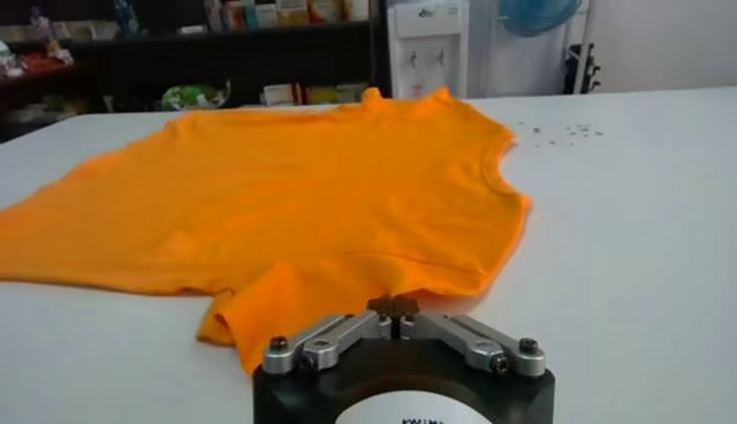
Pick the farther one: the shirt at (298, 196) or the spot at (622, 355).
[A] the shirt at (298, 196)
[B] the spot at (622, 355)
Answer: [A]
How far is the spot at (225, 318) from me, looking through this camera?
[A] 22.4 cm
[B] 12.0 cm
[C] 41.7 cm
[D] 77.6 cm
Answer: [A]
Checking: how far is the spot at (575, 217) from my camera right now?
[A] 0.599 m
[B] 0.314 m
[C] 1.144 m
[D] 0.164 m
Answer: [B]
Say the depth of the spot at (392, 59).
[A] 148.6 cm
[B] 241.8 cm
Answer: [A]
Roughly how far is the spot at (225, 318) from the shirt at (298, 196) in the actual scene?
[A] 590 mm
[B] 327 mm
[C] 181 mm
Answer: [C]
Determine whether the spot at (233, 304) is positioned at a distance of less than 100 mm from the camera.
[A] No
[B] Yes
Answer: [A]
